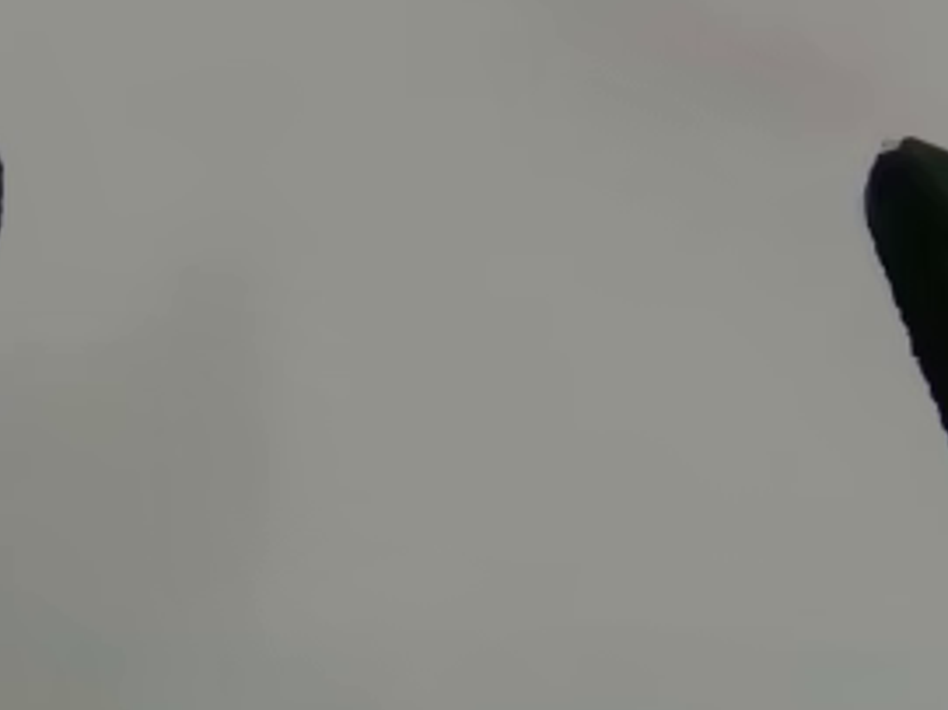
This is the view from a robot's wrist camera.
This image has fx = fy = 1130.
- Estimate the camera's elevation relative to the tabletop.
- ~23.5cm
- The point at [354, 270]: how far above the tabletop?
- ~0.0cm
